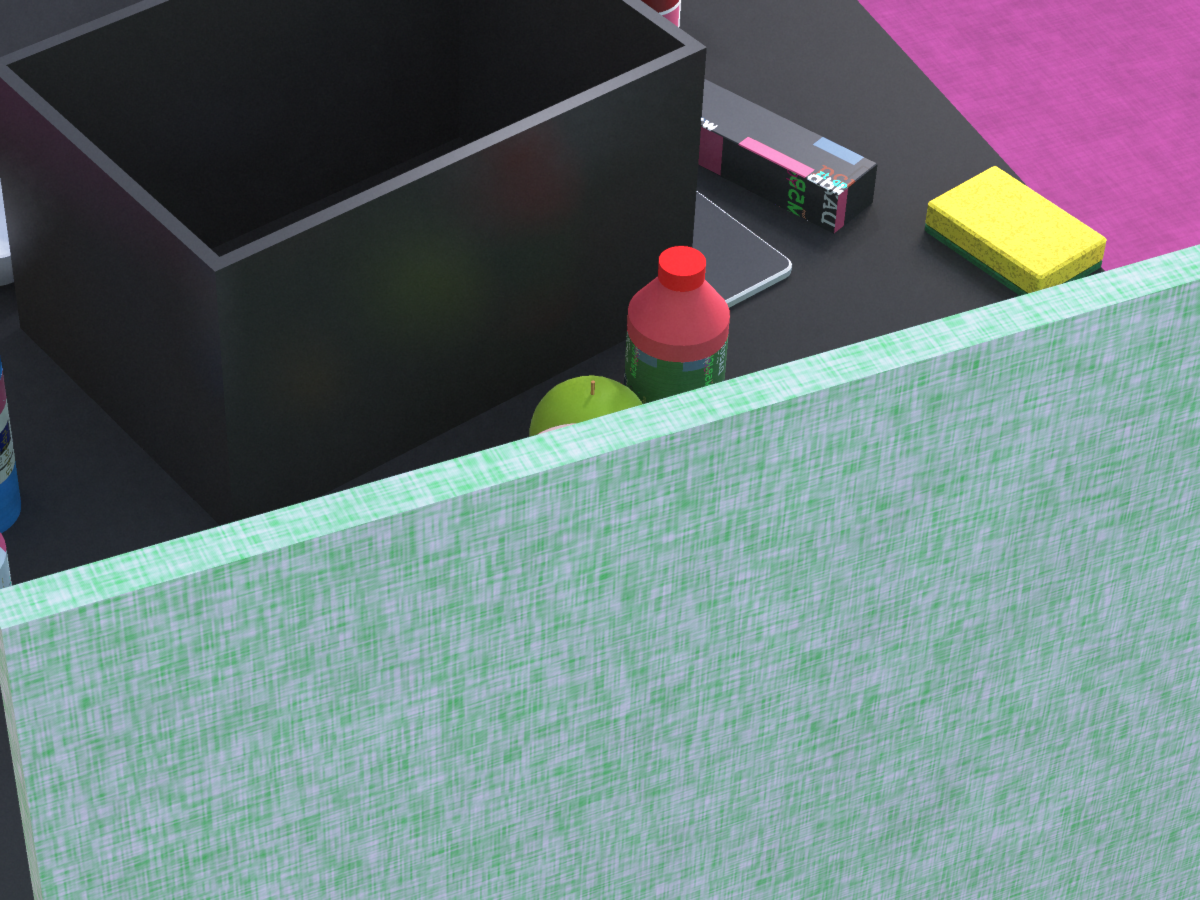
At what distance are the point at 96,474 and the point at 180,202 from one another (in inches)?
8.93

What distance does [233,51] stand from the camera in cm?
195.4

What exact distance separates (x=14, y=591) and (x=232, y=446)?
2.347 feet

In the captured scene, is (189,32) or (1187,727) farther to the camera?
(189,32)

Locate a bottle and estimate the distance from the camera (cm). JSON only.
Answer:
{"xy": [676, 330], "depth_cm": 184.1}

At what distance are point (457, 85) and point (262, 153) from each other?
0.565ft

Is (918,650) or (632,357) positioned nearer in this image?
(918,650)

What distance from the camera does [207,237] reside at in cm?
203.8

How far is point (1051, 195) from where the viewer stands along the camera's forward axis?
11.771ft

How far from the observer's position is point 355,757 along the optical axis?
1.193 m

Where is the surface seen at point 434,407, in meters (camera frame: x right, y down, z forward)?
(-0.108, -0.028, 1.896)

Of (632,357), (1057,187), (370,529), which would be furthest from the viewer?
(1057,187)

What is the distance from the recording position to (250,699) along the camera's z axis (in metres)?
1.142

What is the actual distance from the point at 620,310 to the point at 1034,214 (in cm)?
32.1

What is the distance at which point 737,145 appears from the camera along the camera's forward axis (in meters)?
2.103

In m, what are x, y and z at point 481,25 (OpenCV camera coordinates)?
(-0.084, -0.302, 2.062)

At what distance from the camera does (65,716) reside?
1.102m

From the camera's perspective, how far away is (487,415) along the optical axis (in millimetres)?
1932

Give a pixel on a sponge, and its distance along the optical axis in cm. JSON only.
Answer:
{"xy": [1014, 233], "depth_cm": 205.3}
